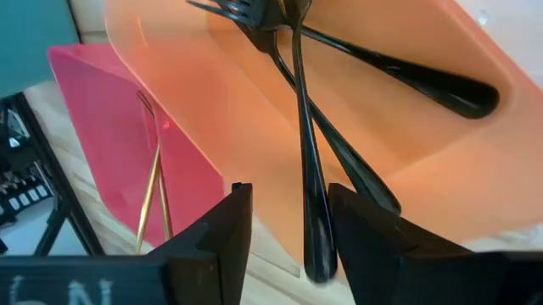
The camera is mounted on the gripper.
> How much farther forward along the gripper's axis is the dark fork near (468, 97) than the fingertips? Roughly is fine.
0.03m.
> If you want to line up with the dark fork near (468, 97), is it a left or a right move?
Right.
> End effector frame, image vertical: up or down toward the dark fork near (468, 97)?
Up.
